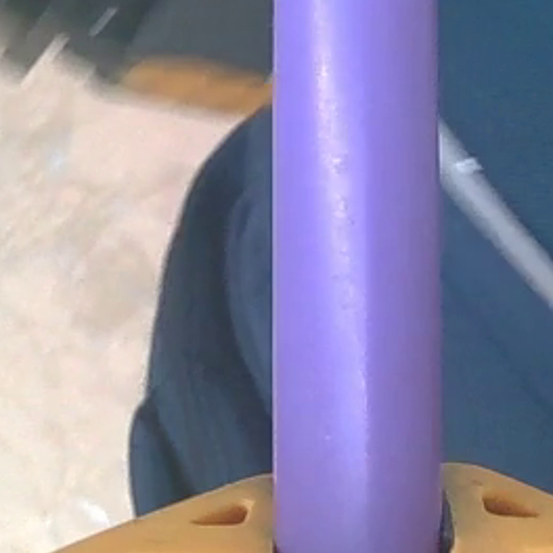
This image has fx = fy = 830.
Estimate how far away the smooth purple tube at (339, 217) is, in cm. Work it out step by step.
Physical size ≈ 1.4 cm
Edge pixels: (273, 218), (439, 217)
Apparent size = √((439 - 273)² + (218 - 217)²) = 166 px
Distance from the camera = focal length × physical size / apparent size = 830 × 1.4 / 166 = 7.0 cm
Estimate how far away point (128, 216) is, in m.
0.373
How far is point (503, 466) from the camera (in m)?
0.212
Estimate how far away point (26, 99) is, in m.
0.425
